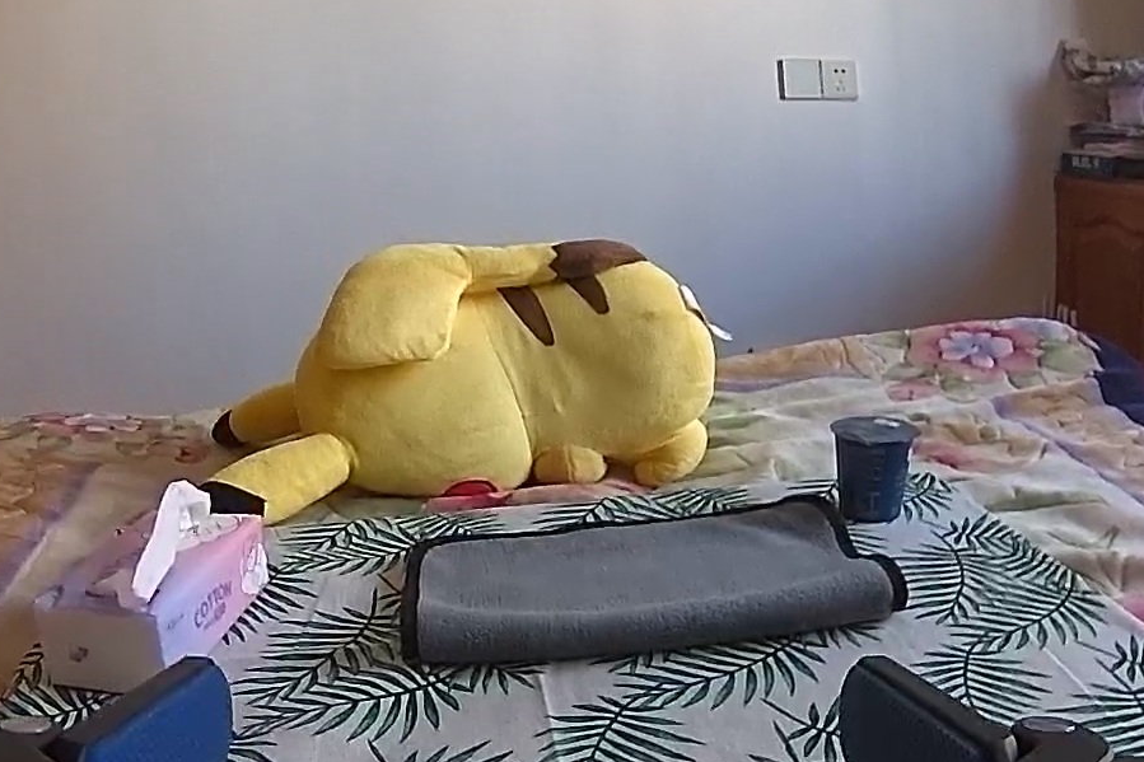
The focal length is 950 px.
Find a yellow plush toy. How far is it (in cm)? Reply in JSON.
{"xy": [509, 367], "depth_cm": 84.1}
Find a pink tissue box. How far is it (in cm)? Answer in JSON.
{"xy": [159, 602], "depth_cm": 48.4}
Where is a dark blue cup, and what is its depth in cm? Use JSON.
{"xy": [874, 466], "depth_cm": 66.7}
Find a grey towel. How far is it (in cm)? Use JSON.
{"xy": [649, 583], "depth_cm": 57.8}
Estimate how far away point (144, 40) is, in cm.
164.2
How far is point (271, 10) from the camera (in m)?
1.65
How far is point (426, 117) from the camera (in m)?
1.75
